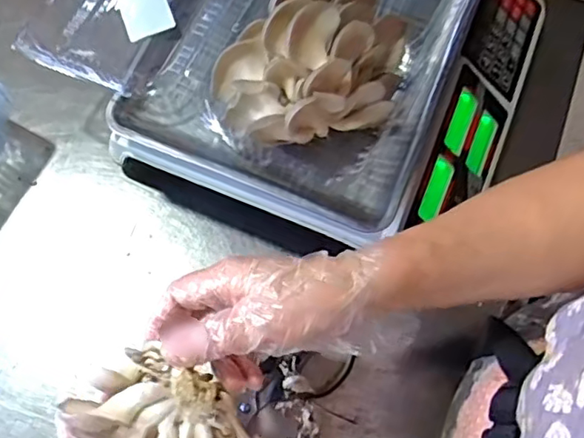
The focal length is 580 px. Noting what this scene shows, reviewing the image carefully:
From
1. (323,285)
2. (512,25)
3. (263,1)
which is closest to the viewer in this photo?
(323,285)

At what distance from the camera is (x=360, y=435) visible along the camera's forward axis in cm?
50.6

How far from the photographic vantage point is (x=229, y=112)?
42.6cm

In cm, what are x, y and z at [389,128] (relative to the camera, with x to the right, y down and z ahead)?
(7.5, -7.2, 48.6)

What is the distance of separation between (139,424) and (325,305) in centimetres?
12.7

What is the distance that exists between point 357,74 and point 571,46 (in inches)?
13.28

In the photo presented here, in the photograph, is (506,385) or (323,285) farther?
(506,385)

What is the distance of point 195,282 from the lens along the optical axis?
0.352 meters

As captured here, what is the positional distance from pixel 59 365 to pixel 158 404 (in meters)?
0.222

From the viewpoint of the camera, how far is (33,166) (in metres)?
0.552

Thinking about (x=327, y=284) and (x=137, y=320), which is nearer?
(x=327, y=284)

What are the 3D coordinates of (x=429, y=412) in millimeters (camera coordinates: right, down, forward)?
(119, 172, 531)

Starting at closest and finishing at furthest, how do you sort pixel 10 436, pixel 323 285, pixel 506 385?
pixel 323 285
pixel 506 385
pixel 10 436

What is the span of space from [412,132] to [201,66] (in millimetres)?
179

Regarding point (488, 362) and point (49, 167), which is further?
point (49, 167)

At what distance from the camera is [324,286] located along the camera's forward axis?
1.058 feet

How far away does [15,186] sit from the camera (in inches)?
21.59

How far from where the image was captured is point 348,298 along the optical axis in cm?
32.4

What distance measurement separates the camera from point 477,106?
0.559m

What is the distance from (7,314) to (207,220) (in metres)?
0.207

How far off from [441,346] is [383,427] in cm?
9.3

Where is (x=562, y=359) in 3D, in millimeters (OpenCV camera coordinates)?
(127, 68, 297)

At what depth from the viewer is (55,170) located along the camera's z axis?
0.549 metres
